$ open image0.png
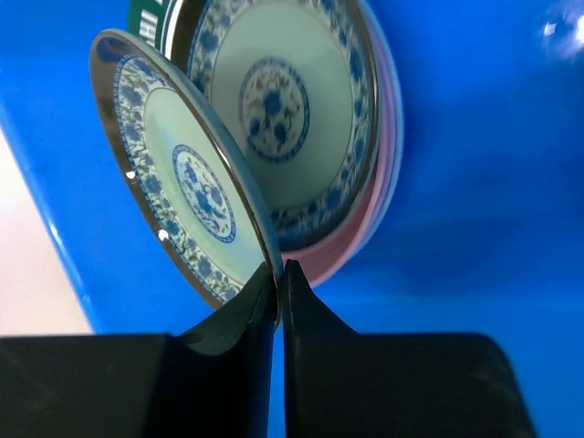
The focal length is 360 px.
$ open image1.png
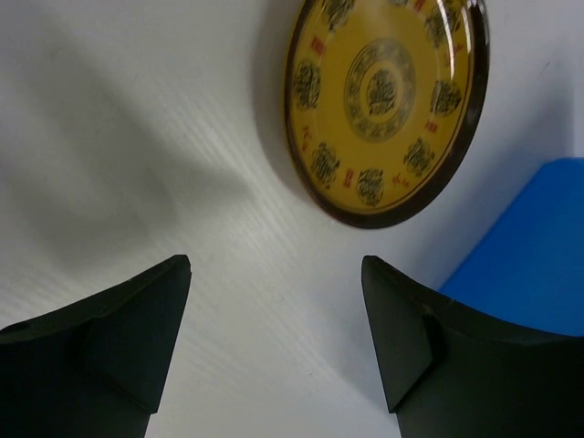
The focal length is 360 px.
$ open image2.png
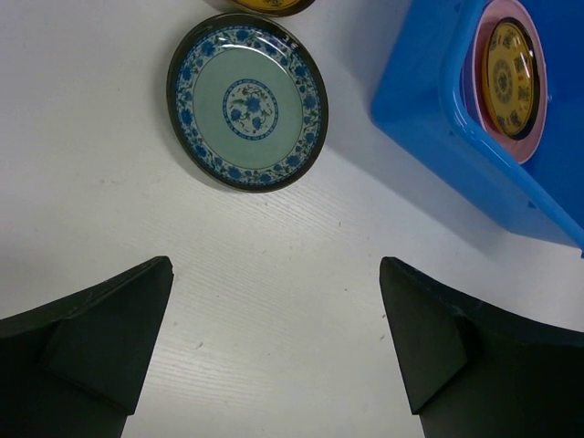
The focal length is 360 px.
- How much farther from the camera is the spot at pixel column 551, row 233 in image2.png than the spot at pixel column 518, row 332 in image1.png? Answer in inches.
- 14.4 inches
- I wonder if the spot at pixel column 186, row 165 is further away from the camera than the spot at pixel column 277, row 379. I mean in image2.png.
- No
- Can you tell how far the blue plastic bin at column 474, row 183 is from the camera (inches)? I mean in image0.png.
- 7.1 inches
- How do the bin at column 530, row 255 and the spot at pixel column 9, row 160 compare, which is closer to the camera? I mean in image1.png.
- The spot at pixel column 9, row 160
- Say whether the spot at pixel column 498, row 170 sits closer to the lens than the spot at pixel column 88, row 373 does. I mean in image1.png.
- No
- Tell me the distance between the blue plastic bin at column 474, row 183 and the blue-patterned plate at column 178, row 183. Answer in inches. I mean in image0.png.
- 6.1 inches
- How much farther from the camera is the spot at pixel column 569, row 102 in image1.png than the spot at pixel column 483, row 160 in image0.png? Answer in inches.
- 6.1 inches
